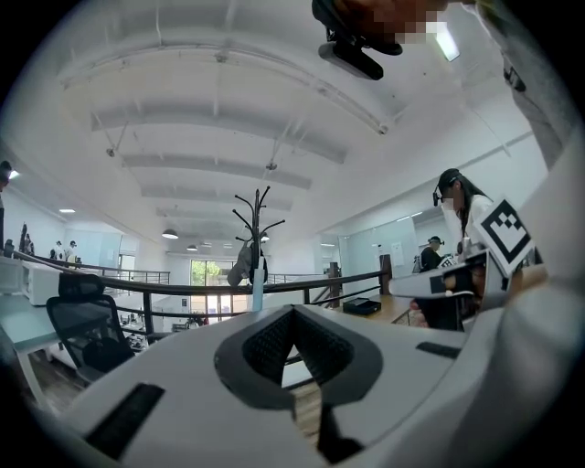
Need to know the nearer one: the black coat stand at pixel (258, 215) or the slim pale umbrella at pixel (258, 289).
The slim pale umbrella
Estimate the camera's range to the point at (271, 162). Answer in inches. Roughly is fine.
92 inches
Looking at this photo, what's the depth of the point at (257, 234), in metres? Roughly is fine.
0.93 metres
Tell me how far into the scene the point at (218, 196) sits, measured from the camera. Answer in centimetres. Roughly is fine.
439 centimetres
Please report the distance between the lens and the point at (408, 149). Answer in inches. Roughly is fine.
67 inches
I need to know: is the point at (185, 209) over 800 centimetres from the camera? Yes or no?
No
